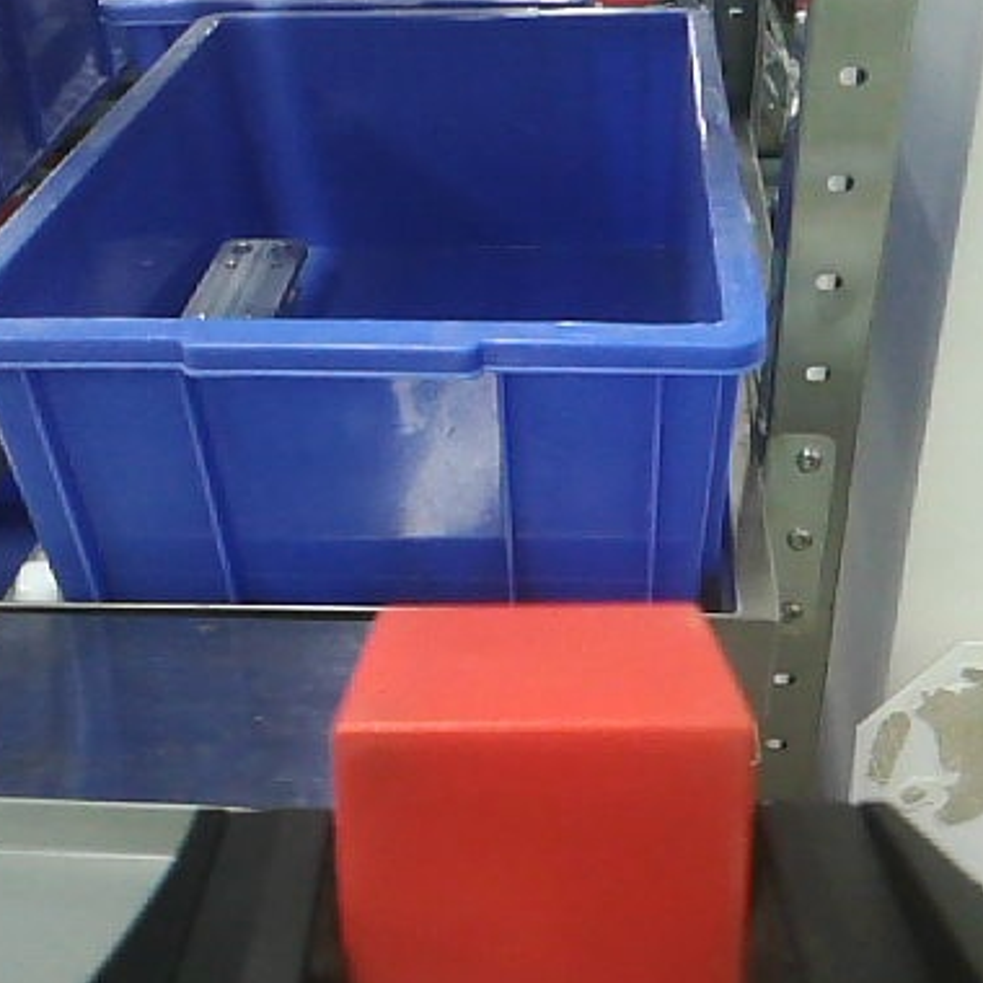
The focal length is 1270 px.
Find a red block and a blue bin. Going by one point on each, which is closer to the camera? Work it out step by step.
Red block: pixel (544, 764), depth ~ 9.6 cm
Blue bin: pixel (485, 407), depth ~ 54.2 cm
Comparison: 9.6 < 54.2
Closer: red block
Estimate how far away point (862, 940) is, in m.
0.09
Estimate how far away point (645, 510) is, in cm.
57.7
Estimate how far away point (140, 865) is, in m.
0.44
